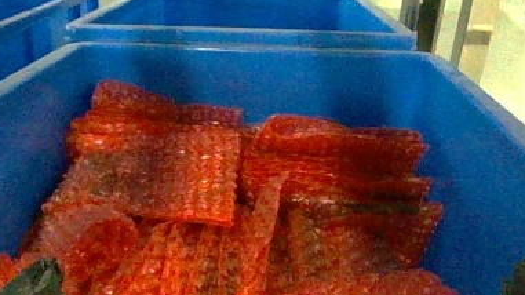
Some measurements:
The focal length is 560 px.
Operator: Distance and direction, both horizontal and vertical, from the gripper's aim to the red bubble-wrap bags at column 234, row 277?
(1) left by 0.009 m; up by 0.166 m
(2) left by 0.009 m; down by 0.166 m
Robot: 2
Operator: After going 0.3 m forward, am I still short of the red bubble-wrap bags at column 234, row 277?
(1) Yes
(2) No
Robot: 2
